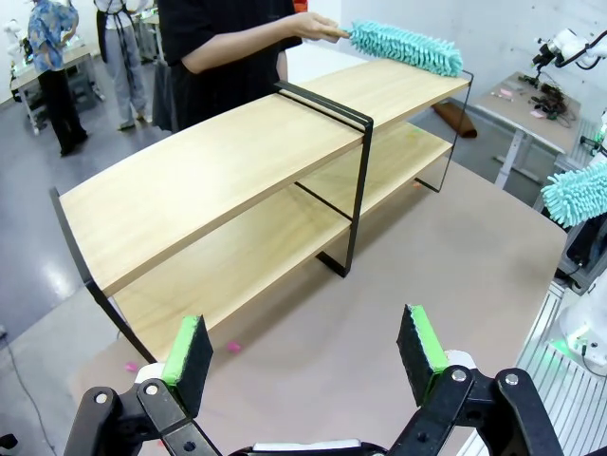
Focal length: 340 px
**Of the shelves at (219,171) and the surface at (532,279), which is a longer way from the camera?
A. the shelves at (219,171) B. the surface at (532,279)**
B

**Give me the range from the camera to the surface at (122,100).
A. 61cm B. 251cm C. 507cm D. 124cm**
B

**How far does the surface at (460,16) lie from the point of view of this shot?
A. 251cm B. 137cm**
A

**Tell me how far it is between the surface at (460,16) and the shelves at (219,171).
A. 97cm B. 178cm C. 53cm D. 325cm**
D

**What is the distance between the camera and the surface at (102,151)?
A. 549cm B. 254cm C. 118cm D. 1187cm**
B

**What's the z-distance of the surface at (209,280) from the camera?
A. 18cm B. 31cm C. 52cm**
C

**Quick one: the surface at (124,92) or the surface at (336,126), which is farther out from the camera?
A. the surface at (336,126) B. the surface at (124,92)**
B

